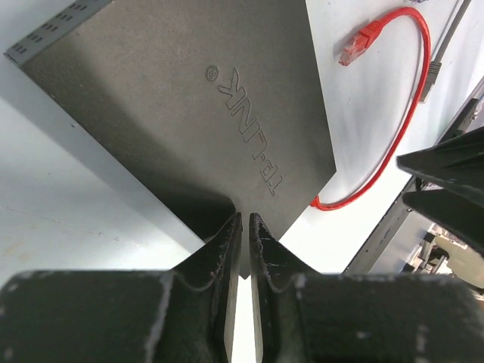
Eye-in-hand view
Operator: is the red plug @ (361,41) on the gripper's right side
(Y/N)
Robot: Y.
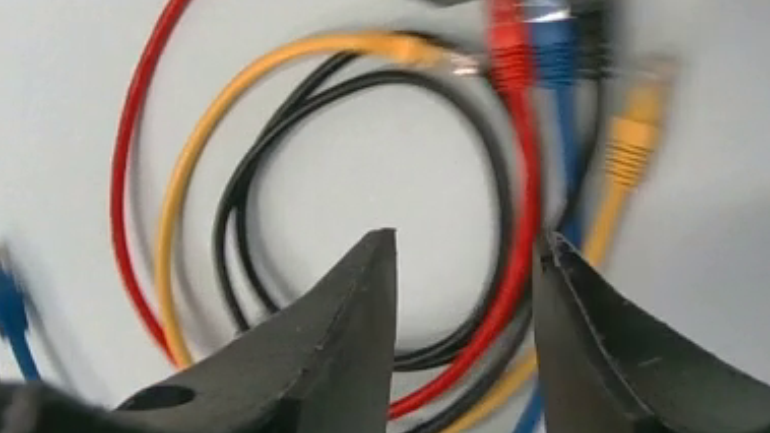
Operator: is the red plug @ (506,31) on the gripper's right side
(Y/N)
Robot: Y.
